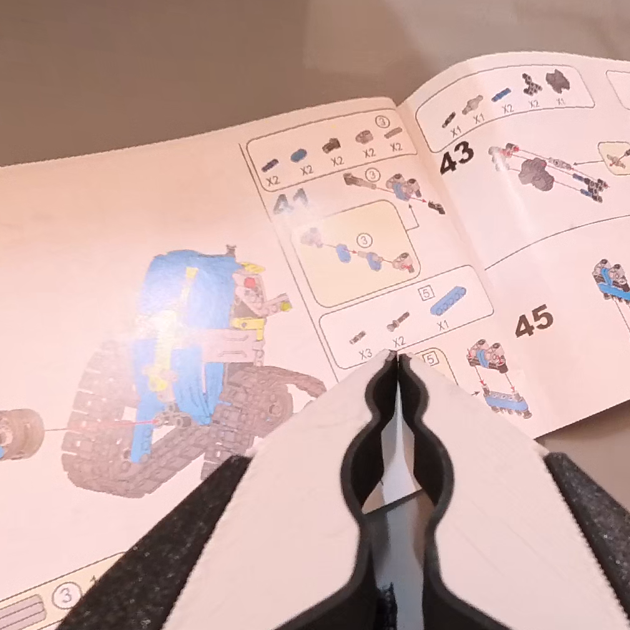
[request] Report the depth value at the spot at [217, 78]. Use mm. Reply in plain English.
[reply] The spot at [217, 78] lies at roughly 194 millimetres from the camera.
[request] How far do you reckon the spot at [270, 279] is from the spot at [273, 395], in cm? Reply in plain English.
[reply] The distance from the spot at [270, 279] to the spot at [273, 395] is 4 centimetres.
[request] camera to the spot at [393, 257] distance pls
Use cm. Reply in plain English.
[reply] From where the picture was taken, the spot at [393, 257] is about 17 centimetres away.
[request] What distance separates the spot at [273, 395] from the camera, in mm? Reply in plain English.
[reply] The distance from the camera to the spot at [273, 395] is 148 millimetres.
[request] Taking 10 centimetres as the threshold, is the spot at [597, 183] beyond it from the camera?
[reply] yes
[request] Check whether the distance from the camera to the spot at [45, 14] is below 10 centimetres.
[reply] no
